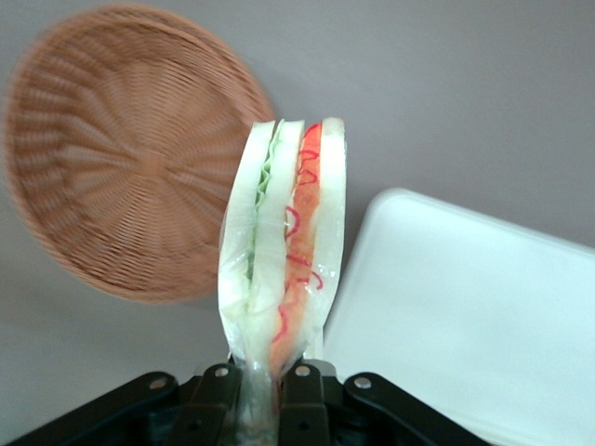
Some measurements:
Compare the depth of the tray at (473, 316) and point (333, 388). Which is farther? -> tray at (473, 316)
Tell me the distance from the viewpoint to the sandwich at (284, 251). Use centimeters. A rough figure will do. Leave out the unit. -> 14
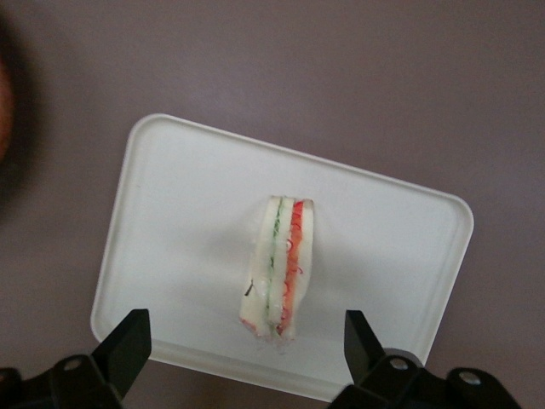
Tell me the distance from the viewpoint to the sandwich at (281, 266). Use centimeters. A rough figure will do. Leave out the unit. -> 32
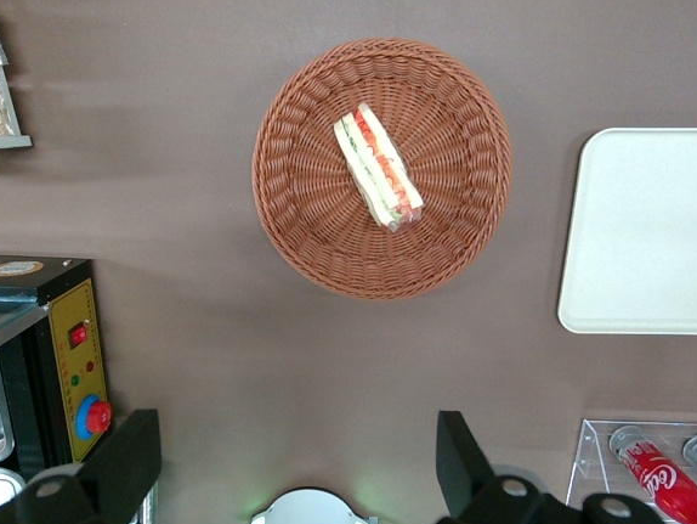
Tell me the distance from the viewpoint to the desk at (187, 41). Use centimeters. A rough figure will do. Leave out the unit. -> 55
